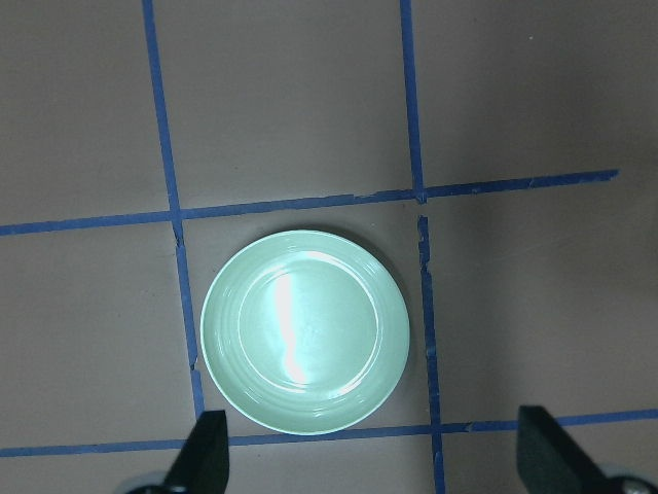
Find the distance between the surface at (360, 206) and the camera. 18.4 inches.
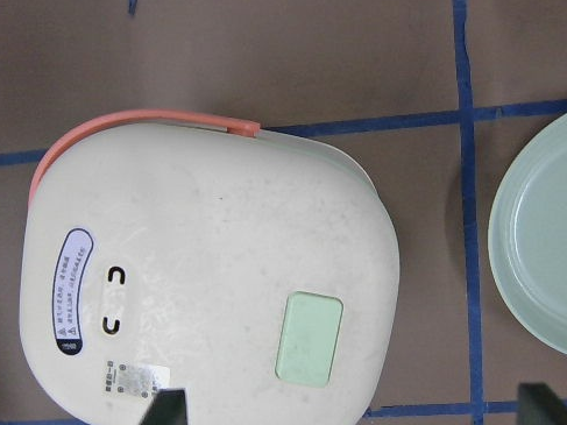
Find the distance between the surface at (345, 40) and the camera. 15.7 inches.
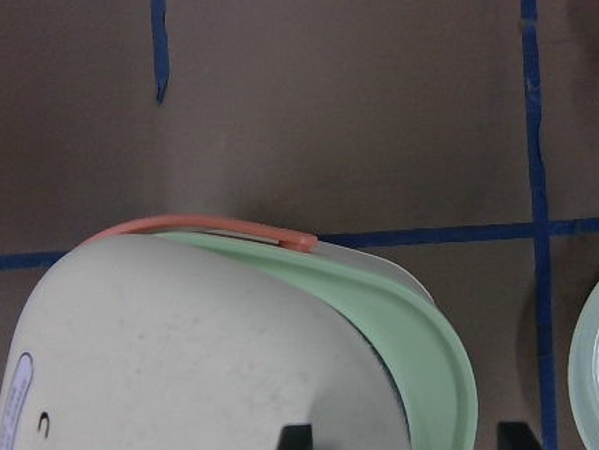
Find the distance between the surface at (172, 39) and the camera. 17.1 inches.
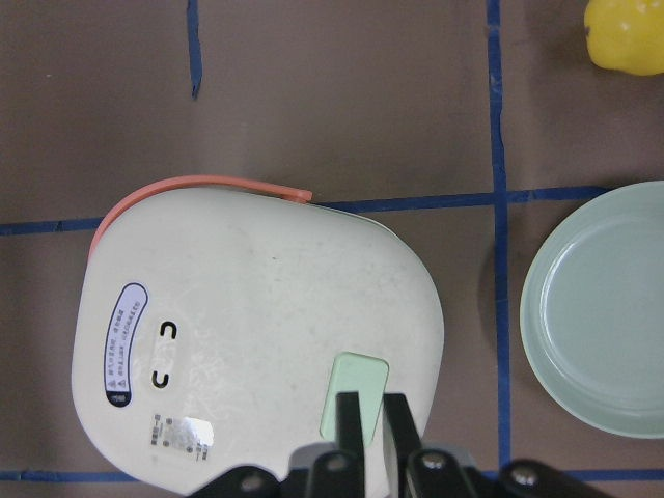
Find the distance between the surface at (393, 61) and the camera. 15.2 inches.
